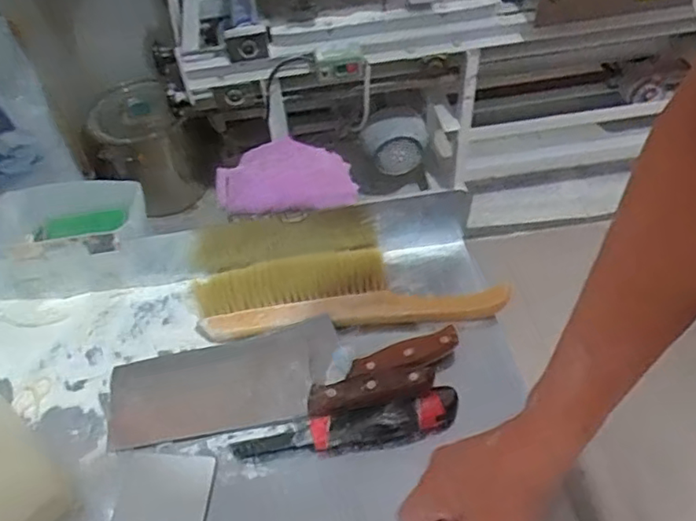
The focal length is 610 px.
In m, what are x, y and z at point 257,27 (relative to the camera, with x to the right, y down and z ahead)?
(-0.199, -0.513, 1.324)

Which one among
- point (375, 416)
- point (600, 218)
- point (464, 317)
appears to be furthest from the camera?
point (600, 218)

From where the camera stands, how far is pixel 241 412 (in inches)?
23.81

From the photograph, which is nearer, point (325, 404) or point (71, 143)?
point (325, 404)

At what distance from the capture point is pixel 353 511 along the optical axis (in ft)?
1.85

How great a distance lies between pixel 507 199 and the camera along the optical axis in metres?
2.06

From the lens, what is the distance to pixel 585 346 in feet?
1.35

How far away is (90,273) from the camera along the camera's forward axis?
70.6cm

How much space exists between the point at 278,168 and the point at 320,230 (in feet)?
0.28

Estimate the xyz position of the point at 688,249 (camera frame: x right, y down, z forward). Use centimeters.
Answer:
(21.8, -0.7, 39.8)

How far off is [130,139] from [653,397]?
159.4cm

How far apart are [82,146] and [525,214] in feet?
4.58

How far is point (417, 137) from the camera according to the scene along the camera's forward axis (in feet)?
5.97

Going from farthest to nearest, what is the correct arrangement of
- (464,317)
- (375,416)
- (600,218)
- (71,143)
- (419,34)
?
1. (600,218)
2. (71,143)
3. (419,34)
4. (464,317)
5. (375,416)

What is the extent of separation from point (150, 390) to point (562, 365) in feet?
1.33

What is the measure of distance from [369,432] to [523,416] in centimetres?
19.2

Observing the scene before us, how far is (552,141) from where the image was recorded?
1.90m

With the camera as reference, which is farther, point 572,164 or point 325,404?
point 572,164

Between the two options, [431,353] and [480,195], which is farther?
[480,195]

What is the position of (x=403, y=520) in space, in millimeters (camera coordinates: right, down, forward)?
(44, 205, 486)

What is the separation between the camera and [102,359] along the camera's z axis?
662mm

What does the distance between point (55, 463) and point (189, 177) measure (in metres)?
1.49

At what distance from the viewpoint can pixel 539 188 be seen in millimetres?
2092
